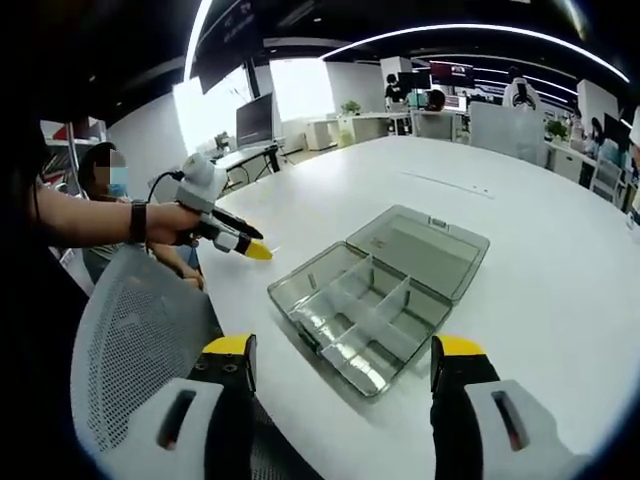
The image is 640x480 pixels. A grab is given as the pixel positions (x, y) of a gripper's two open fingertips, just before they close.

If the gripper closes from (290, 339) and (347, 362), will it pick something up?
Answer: No

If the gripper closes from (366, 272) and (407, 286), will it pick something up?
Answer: No

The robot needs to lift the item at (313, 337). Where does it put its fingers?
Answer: [[336, 323], [368, 296]]

